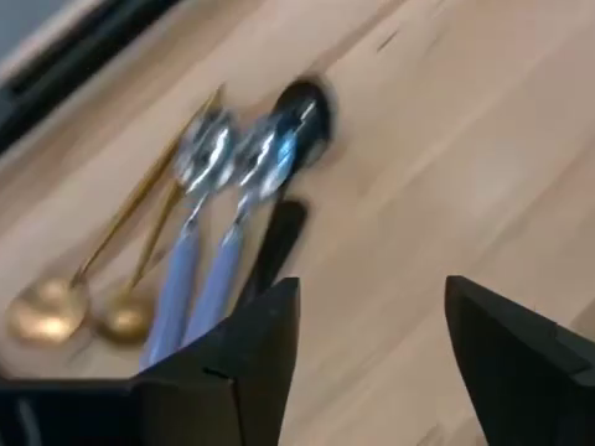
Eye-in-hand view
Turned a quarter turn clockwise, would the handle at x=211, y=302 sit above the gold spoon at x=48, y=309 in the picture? no
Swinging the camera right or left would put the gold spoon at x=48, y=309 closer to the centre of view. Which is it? left
